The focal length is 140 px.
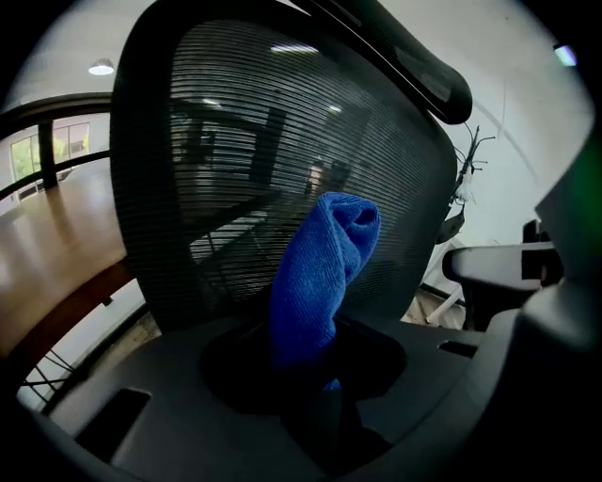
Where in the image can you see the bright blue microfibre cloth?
(320, 274)

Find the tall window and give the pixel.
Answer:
(28, 155)

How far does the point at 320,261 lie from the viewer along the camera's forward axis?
7.4 cm

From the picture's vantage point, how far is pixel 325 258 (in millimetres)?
74

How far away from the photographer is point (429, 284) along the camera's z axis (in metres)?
1.367
